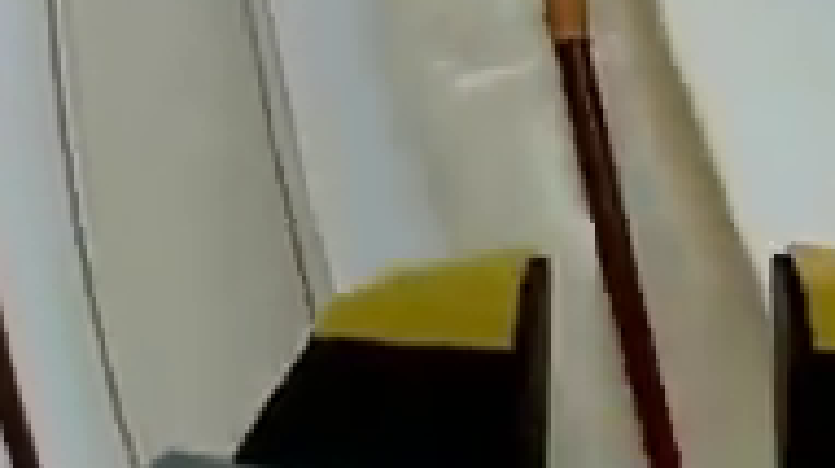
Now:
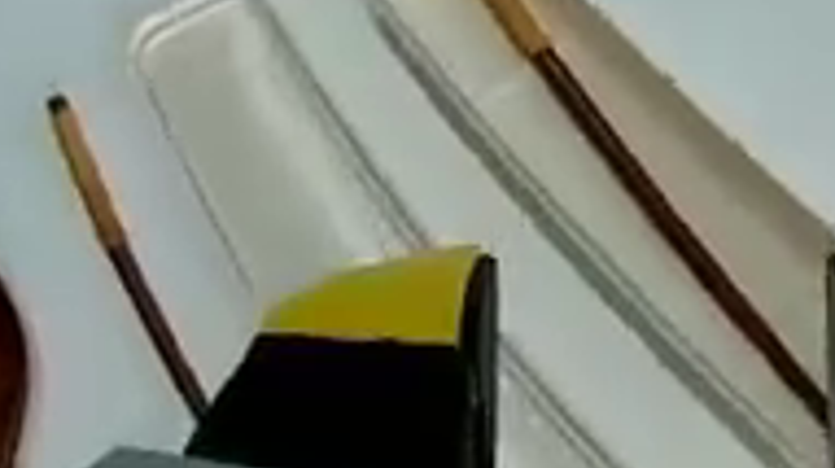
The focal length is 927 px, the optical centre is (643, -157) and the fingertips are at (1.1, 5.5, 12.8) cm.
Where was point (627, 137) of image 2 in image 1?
[619, 153]
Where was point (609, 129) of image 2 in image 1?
[605, 139]
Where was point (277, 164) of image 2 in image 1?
[158, 54]
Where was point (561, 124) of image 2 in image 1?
[549, 117]
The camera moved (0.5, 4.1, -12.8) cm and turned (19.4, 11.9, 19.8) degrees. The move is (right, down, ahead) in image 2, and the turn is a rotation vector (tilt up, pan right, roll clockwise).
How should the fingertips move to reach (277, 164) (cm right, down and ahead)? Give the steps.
Match in image 1: (158, 54)
Lens distortion: large, but it has little effect on this depth
Without the rotation = (158, 54) rotated by (-19.4, -11.9, -19.8) degrees = (-48, 758)
Disparity in y = 758 - 164 = 594 px
Pixels from centre = 758 - (-157) = 915 px
Depth = (focal length * move down - pixels from centre * move ahead) / disparity = (927 * 4.1 - 915 * (-12.8)) / 594 = (3800.7 - (-11712)) / 594 = 15512.7 / 594 = 26.1 cm
Right of the camera ~ -11.4 cm
Down from the camera ~ 10.0 cm
Offset = (right, down, depth) - fingertips = (-11.4, 10.0, 26.1) - (1.1, 5.5, 12.8) = (-12.5, 4.5, 13.3) cm
Is that point where the fingertips would close? no
